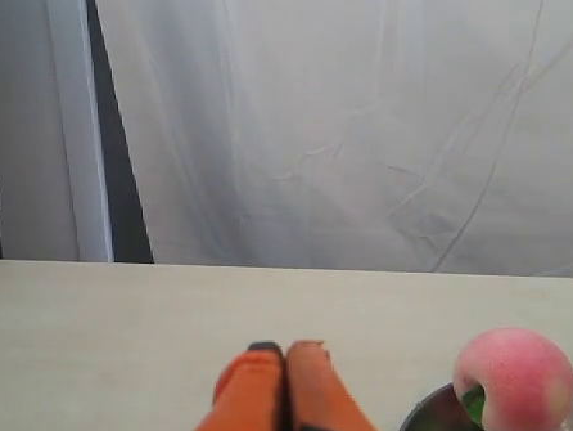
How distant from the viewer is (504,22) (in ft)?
2.371

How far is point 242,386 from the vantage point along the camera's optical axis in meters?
0.096

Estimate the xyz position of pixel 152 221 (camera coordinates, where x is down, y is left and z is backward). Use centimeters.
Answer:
(0.9, 19.1, -89.8)

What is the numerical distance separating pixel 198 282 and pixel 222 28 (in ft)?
1.028

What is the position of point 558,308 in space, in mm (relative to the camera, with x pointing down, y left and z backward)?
(92, -269, -632)

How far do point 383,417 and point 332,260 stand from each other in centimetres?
39.8

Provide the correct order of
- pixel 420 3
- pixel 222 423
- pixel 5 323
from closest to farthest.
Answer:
1. pixel 222 423
2. pixel 5 323
3. pixel 420 3

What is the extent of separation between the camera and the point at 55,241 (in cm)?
116.9

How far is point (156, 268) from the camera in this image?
2.371ft

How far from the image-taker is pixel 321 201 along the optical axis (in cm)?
82.9

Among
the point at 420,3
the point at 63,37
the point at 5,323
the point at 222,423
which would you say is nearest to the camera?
the point at 222,423

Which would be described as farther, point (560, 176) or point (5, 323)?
point (560, 176)

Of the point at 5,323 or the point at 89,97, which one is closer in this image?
the point at 5,323

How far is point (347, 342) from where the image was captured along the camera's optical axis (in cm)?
56.3

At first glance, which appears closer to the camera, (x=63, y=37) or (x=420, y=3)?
(x=420, y=3)

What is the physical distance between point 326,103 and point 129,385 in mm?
427

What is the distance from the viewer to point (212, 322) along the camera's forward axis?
602mm

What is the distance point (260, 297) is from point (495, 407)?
0.286 metres

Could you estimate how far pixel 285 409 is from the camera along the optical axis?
9.9 cm

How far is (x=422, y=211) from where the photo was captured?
811mm

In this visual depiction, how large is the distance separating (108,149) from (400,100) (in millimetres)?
547

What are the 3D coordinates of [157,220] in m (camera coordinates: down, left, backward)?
(0.007, 0.183, -0.895)

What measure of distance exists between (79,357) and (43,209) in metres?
0.643
